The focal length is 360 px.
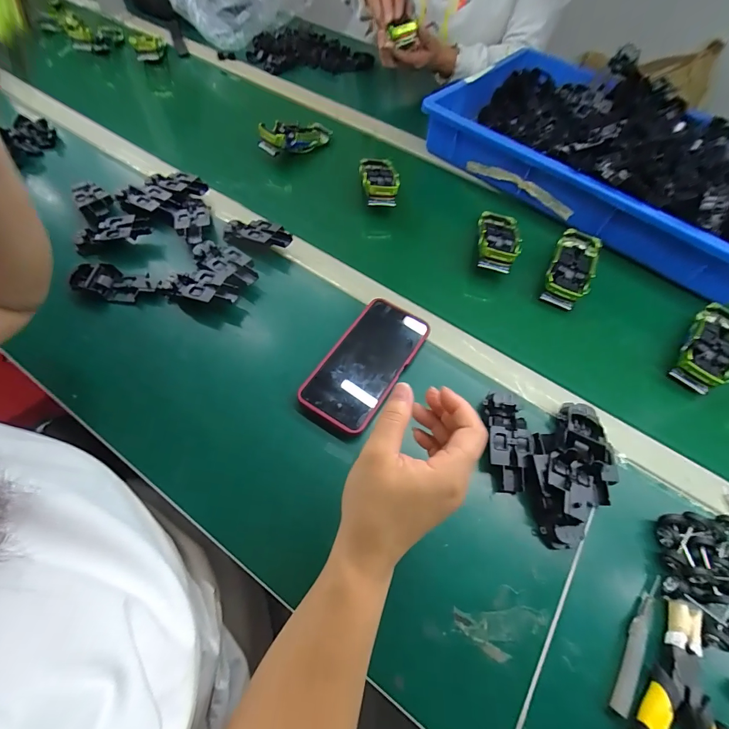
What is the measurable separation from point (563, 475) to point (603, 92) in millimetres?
709

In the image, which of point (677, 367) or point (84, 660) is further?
point (677, 367)

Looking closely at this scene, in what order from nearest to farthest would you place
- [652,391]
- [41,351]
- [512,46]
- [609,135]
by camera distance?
[41,351], [652,391], [609,135], [512,46]

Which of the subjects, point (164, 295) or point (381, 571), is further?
point (164, 295)

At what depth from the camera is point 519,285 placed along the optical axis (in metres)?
0.53

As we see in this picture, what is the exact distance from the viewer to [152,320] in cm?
43.1

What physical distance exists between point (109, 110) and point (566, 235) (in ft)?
3.32

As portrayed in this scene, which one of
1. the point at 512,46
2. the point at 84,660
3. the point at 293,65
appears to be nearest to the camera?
the point at 84,660

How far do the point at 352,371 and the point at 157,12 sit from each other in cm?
99.3

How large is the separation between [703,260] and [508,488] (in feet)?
1.32

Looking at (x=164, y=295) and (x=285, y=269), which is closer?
(x=164, y=295)

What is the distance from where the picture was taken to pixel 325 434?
0.37 metres

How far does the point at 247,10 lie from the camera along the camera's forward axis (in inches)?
31.42

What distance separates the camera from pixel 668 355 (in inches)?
17.76

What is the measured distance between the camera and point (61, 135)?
1.885ft

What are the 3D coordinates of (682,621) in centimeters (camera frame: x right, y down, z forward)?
(25.8, 20.8, 29.2)

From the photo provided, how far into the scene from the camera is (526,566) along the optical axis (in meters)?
0.32

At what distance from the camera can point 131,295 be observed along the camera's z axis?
44.0 cm

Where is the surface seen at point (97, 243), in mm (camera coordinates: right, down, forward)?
(-336, -153, 453)

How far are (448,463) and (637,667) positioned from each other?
24.4 cm

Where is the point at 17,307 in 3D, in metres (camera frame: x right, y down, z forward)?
(-0.299, -0.049, 0.311)

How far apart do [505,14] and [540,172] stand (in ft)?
1.89

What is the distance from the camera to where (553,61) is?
0.69m
